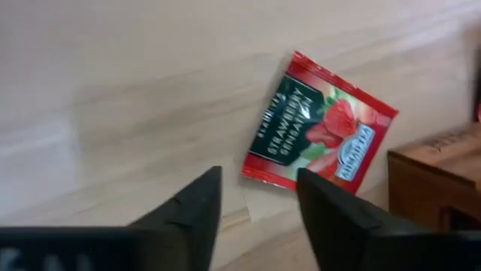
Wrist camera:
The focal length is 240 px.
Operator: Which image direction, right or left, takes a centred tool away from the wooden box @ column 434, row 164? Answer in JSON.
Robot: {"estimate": "left"}
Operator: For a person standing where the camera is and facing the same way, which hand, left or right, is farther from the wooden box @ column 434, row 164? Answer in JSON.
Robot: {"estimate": "left"}
